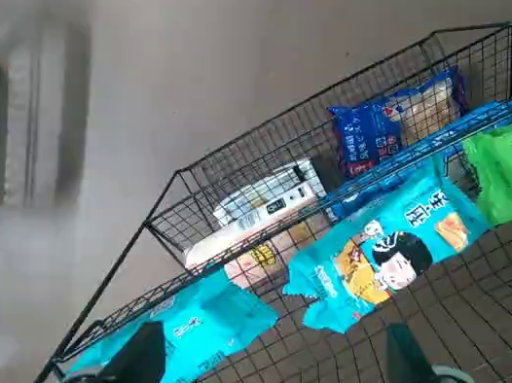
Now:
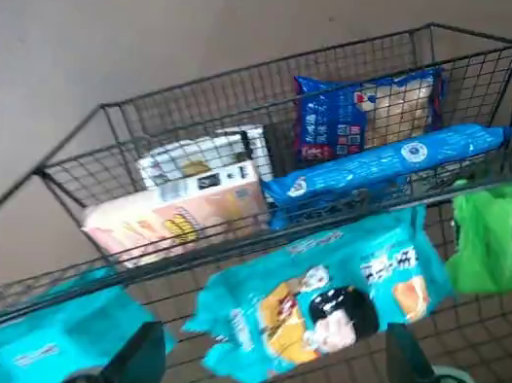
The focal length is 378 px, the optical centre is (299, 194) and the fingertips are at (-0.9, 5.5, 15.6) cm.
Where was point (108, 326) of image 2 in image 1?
[229, 305]
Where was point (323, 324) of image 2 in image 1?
[387, 265]
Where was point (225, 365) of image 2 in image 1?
[320, 322]
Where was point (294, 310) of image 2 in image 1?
[362, 257]
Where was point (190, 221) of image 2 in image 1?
[268, 245]
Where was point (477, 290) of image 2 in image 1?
[509, 218]
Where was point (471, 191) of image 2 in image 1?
[473, 137]
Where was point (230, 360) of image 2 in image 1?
[322, 315]
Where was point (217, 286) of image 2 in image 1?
[300, 255]
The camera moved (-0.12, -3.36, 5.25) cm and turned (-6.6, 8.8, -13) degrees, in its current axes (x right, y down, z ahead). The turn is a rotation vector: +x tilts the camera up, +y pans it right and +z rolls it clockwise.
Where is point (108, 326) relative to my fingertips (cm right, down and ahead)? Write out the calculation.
Same point in image 1: (229, 305)
Lens distortion: small
Corrected for the turn = (229, 305) rotated by (6.6, -8.8, 13) degrees = (150, 238)
Shift in y = 238 - 326 = -88 px
Pixels from centre = 238 - 194 = 44 px
Depth = (focal length * move down - pixels from centre * move ahead) / shift = (378 * (-3.36) - 44 * 5.25) / (-88) = (-1270.08 - 231) / (-88) = -1501.08 / (-88) = 17.1 cm
Right of the camera = (x - centre x) * depth / focal length = (108 - 299) * 17.1 / 378 = -8.6 cm
Down from the camera = (y - centre y) * depth / focal length = (326 - 194) * 17.1 / 378 = 6.0 cm
Offset = (right, down, depth) - fingertips = (-8.6, 6.0, 17.1) - (-0.9, 5.5, 15.6) = (-7.7, 0.5, 1.5) cm
Between the fingers? no
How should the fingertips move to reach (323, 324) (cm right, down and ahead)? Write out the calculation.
Same point in image 1: (387, 265)
Lens distortion: small
Corrected for the turn = (387, 265) rotated by (6.6, -8.8, 13) degrees = (314, 231)
Shift in y = 231 - 324 = -93 px
Pixels from centre = 231 - 194 = 37 px
Depth = (focal length * move down - pixels from centre * move ahead) / shift = (378 * (-3.36) - 37 * 5.25) / (-93) = (-1270.08 - 194.25) / (-93) = -1464.33 / (-93) = 15.7 cm
Right of the camera = (x - centre x) * depth / focal length = (323 - 299) * 15.7 / 378 = 1.0 cm
Down from the camera = (y - centre y) * depth / focal length = (324 - 194) * 15.7 / 378 = 5.4 cm
Offset = (right, down, depth) - fingertips = (1.0, 5.4, 15.7) - (-0.9, 5.5, 15.6) = (1.9, -0.1, 0.1) cm
Between the fingers? yes
